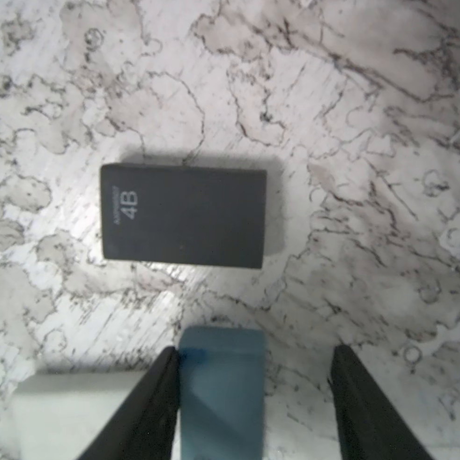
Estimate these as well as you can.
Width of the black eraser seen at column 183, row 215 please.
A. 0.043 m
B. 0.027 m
B
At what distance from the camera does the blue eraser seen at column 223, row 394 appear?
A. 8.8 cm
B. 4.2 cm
A
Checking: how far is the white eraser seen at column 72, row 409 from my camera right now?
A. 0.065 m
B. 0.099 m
B
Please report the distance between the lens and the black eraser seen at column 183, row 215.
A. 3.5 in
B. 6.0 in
A
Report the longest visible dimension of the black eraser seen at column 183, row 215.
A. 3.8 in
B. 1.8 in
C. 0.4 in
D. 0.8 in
B
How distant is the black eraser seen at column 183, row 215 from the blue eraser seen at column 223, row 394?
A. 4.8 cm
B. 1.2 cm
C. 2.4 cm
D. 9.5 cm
A
